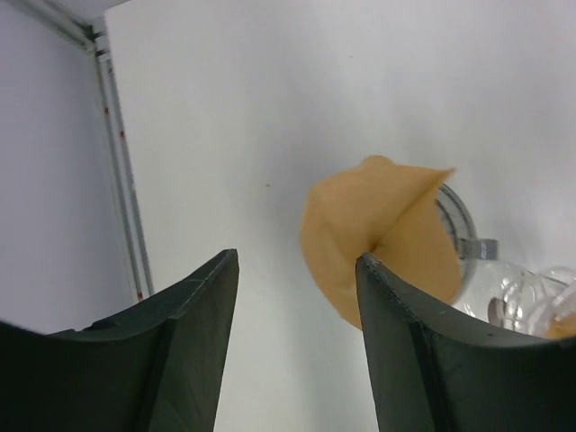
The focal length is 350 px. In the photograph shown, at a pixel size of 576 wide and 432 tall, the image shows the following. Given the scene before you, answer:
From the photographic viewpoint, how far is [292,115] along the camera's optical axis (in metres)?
0.461

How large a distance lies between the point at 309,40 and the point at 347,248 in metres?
0.336

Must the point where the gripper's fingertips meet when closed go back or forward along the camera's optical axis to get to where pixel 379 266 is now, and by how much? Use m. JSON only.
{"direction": "back", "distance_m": 0.027}

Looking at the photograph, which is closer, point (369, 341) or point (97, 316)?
point (369, 341)

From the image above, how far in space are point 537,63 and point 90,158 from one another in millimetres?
612

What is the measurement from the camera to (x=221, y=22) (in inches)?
19.24

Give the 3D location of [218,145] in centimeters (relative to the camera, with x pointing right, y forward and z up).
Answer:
(-10.1, 47.9, 9.7)

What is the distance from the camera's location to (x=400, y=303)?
90 millimetres

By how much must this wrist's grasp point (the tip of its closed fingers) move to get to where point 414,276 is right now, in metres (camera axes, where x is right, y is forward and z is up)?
(0.075, 0.069, -0.018)

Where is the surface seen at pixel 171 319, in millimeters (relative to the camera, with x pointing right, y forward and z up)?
(-27, 78, -23)

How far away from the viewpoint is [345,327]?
17.06 inches

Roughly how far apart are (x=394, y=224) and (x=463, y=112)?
26.4cm

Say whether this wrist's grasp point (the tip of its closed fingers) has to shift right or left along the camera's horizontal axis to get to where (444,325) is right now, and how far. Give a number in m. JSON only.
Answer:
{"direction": "right", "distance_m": 0.031}

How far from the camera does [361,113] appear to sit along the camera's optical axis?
0.444 m

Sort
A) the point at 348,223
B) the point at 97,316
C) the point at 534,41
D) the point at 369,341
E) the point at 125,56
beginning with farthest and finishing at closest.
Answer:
the point at 125,56 > the point at 97,316 > the point at 534,41 > the point at 348,223 > the point at 369,341

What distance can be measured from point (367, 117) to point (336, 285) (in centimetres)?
28.3

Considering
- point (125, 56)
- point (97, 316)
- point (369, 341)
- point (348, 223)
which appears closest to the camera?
point (369, 341)

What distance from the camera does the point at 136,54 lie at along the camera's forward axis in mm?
512

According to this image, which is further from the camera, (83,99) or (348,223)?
(83,99)

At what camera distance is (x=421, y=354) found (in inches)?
2.76

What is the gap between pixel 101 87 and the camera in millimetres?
552

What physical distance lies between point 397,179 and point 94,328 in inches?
6.93

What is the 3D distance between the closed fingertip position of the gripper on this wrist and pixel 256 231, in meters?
0.316

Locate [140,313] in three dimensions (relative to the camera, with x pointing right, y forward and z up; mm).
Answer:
(-36, 82, -23)

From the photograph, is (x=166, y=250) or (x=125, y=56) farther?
(x=125, y=56)

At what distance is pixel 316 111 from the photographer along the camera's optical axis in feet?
1.495

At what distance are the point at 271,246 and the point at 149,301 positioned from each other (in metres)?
0.366
